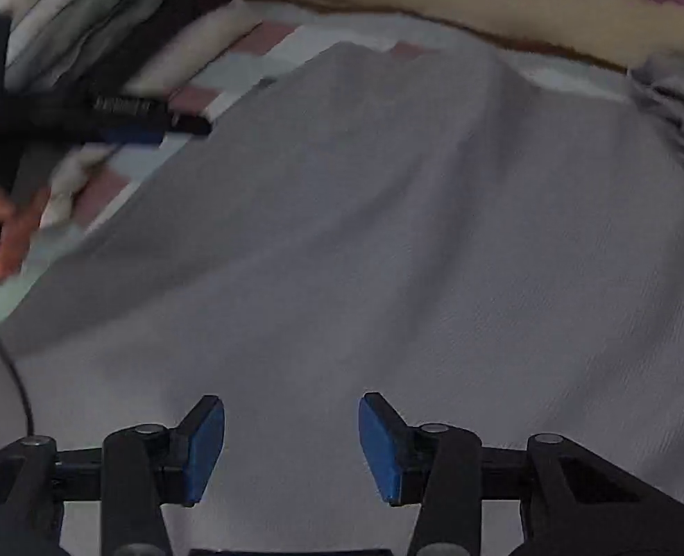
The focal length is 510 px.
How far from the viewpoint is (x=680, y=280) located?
256mm

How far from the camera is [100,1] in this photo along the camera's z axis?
42.0cm

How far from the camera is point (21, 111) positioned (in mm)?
245

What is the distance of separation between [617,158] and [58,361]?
16.92 inches

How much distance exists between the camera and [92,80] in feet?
1.515

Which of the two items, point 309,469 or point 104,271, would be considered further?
point 104,271

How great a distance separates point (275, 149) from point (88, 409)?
9.91 inches

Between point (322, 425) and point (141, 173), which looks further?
point (141, 173)

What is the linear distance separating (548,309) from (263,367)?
17.0 centimetres

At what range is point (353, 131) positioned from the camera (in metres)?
0.402

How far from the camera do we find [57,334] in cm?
36.2

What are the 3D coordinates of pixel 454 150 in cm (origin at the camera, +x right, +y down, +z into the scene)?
(8.1, -9.0, 36.0)

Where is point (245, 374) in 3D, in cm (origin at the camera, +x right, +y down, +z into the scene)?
(-5.8, 5.9, 31.1)

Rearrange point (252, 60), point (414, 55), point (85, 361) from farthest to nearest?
point (252, 60), point (414, 55), point (85, 361)

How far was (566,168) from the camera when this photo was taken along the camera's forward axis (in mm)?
327

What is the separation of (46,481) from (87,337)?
12.50 inches

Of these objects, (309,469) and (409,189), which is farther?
(409,189)

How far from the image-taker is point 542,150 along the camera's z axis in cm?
34.1

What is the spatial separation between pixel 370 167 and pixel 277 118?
0.399 feet

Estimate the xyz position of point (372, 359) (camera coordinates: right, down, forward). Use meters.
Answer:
(0.018, 0.045, 0.291)

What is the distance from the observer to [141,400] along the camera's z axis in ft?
1.031

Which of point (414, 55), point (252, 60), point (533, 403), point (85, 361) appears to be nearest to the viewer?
point (533, 403)

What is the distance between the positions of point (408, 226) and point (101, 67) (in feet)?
1.193
